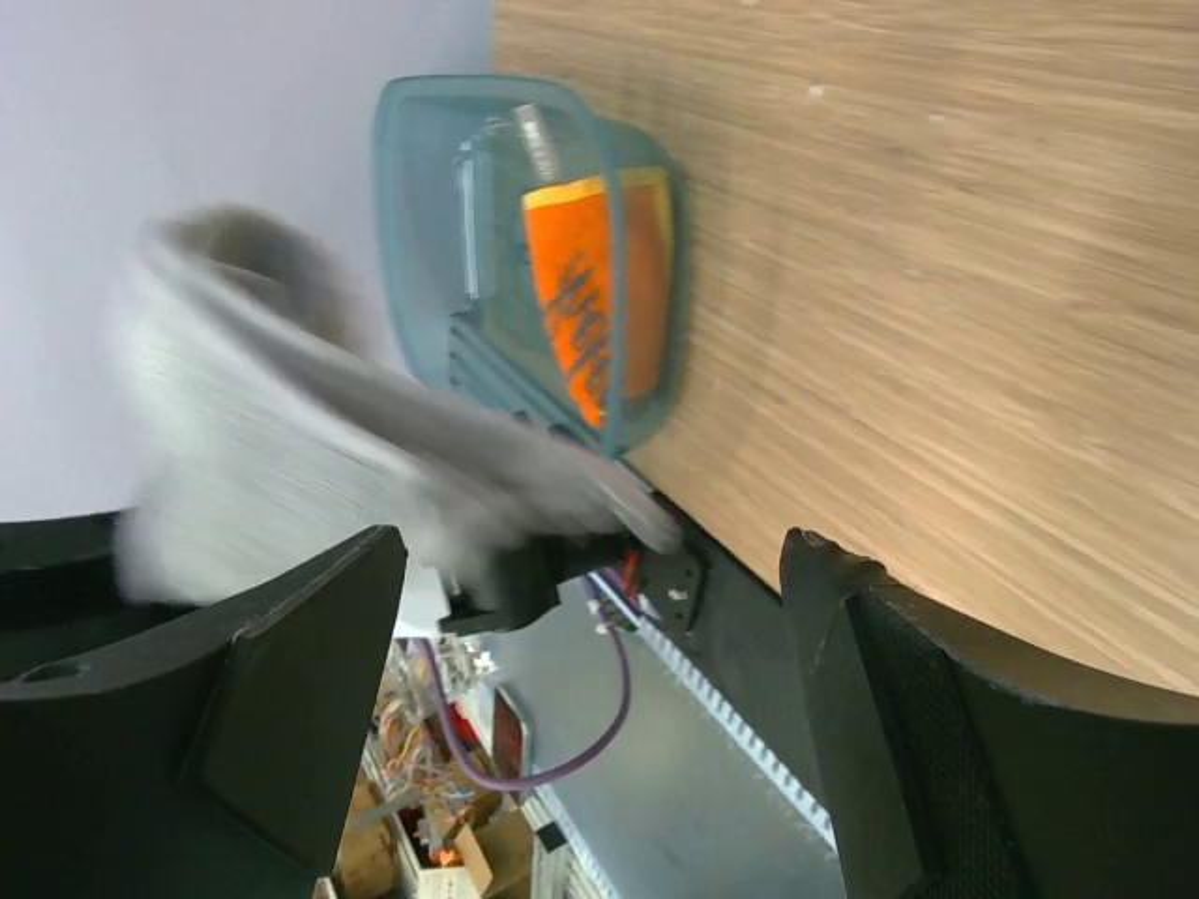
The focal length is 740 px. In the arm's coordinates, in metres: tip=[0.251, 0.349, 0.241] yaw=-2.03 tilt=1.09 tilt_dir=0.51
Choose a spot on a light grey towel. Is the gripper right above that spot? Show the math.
Light grey towel: pixel (293, 444)
Going straight down, the gripper lands at: (1119, 388)
Error right in the image ≈ -0.120 m
Error up in the image ≈ -0.010 m
Image right, in the arm's axes = (cos(yaw), sin(yaw)) = (cos(-2.03), sin(-2.03)) = (-0.443, -0.896)
Image up, in the arm's axes = (-sin(yaw), cos(yaw)) = (0.896, -0.443)
Move = error right · image right + error up · image up = -0.120 · (-0.443, -0.896) + (-0.010) · (0.896, -0.443) = (0.044, 0.112) m
Goal = tip + move = (0.251, 0.349) + (0.044, 0.112) = (0.295, 0.461) m
Length of the move = √(0.044² + 0.112²) = 0.120 m
Lined up (within 0.02 m)? 0.120 ≥ 0.02, so no
